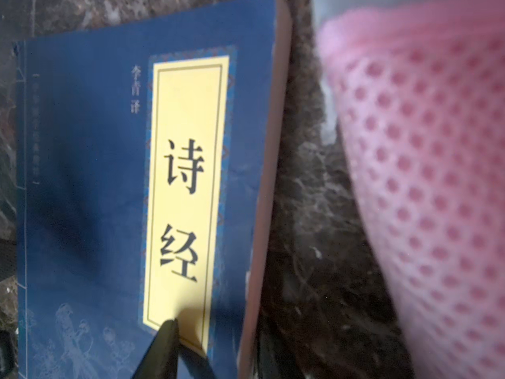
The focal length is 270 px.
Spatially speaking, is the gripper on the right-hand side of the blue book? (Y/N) Y
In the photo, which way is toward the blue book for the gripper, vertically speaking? Up
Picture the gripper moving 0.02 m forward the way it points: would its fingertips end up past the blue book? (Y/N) N
